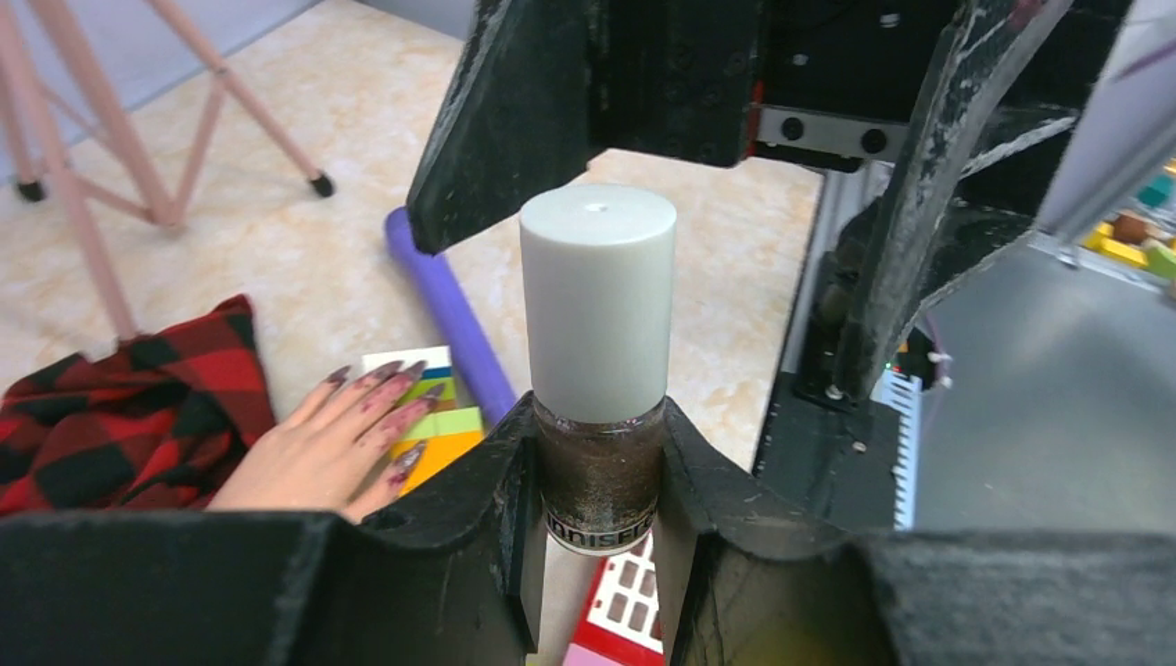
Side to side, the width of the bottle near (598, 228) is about 2.2 centimeters.
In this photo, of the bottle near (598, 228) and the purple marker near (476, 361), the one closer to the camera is the bottle.
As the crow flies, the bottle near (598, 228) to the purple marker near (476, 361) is 40.2 centimeters.
